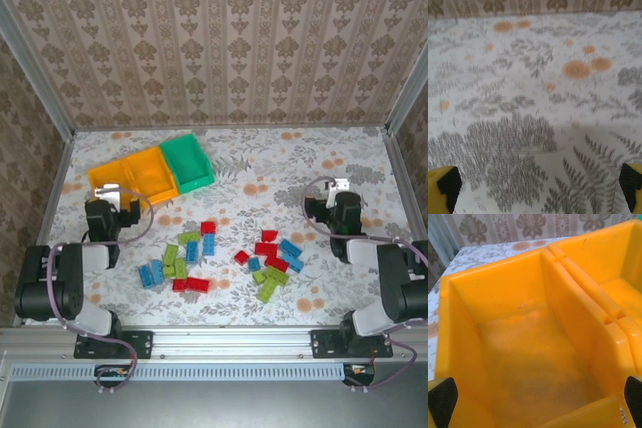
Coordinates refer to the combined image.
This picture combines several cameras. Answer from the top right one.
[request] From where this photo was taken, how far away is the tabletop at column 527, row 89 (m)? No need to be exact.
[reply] 0.24 metres.
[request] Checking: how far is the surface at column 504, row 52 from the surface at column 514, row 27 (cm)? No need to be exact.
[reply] 8 centimetres.
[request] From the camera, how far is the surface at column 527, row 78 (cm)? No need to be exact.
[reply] 26 centimetres.
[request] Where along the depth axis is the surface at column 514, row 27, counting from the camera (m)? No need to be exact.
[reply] 0.34 metres.
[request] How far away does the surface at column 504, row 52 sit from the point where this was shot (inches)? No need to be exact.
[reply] 12 inches.
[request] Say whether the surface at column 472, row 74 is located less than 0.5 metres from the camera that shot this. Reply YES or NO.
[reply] YES.
